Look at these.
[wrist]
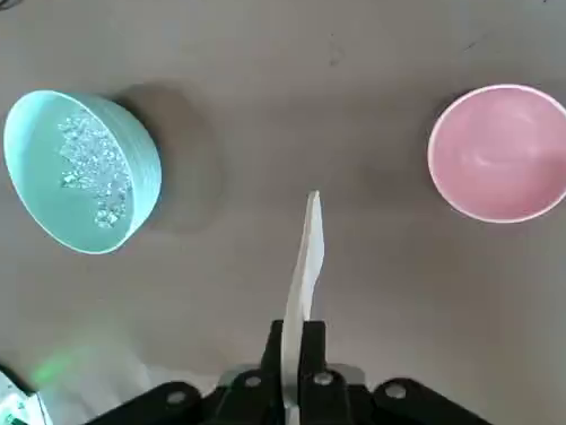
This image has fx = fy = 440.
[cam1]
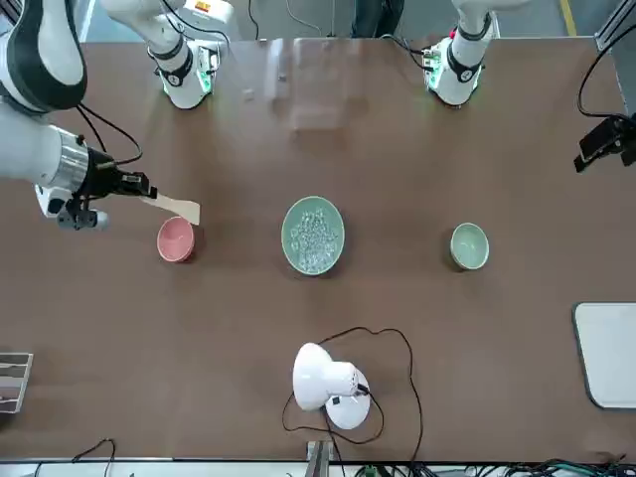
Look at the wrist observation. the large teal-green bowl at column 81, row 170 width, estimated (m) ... 0.199
